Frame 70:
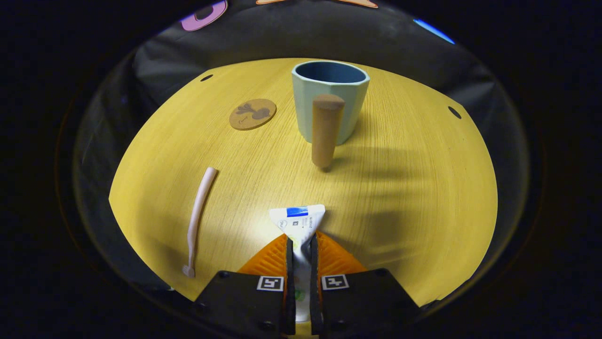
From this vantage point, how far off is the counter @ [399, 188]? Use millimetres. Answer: 150 millimetres
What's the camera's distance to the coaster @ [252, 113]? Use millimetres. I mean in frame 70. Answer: 216 millimetres
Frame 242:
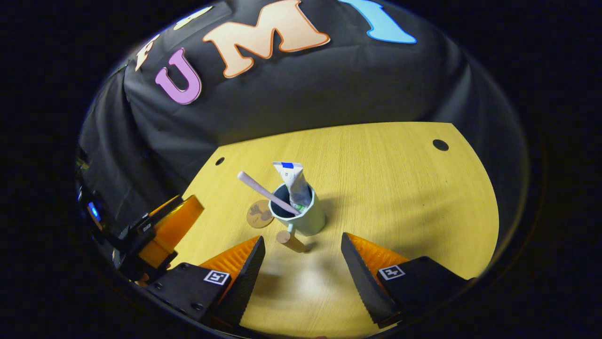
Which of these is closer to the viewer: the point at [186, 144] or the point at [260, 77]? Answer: the point at [260, 77]
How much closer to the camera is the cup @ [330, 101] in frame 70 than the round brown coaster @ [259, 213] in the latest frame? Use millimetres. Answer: 248 millimetres
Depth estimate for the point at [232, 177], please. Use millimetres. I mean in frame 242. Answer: 496 millimetres
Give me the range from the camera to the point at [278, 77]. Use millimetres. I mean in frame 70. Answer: 277 millimetres
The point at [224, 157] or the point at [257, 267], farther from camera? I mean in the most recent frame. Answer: the point at [224, 157]
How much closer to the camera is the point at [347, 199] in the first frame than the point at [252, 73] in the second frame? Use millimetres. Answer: 211 millimetres
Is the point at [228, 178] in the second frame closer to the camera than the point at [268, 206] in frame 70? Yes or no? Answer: no
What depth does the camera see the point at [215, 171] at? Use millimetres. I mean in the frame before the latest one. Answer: 175 millimetres
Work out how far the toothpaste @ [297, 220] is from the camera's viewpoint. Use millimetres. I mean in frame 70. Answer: 124 millimetres
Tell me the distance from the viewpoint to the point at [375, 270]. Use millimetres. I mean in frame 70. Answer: 60 millimetres
